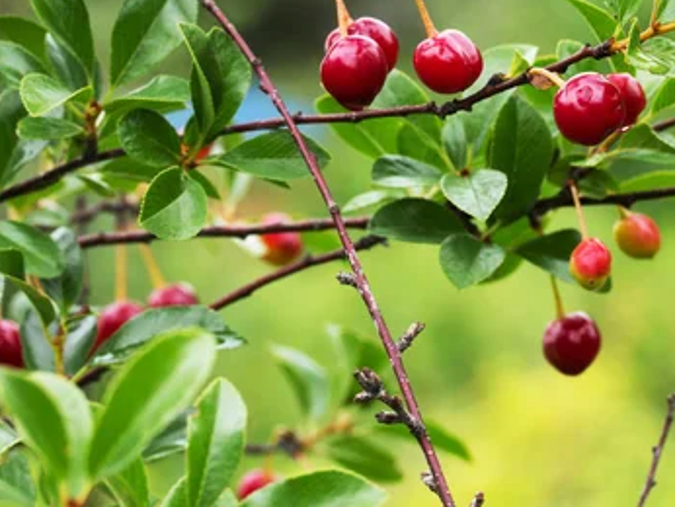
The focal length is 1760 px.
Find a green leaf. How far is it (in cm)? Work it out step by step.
Position in the image: (160, 326)
Opposite edges: (92, 357), (223, 320)
Size in the image = sqrt((223 - 92)^2 + (357 - 320)^2) = 136 px
Actual size: about 3.6 cm
Depth = focal length * actual size / size in the image = 1760 * 3.6 / 136 = 46.6 cm
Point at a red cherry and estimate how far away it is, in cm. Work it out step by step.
Position in the image: (354, 71)
Opposite edges: (348, 108), (359, 36)
Size in the image = sqrt((359 - 348)^2 + (108 - 36)^2) = 73 px
Actual size: about 1.8 cm
Depth = focal length * actual size / size in the image = 1760 * 1.8 / 73 = 43.4 cm
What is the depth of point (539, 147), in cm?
48.9
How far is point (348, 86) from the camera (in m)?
0.435
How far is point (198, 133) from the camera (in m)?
0.477
